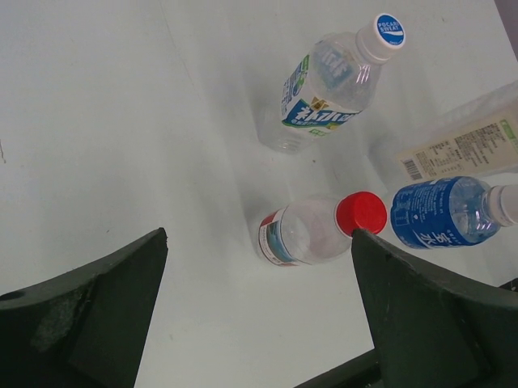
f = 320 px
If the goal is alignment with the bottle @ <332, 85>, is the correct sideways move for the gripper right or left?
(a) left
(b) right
b
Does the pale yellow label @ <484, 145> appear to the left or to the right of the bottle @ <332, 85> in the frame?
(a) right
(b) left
a
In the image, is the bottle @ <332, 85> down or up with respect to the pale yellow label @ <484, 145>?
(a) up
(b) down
a
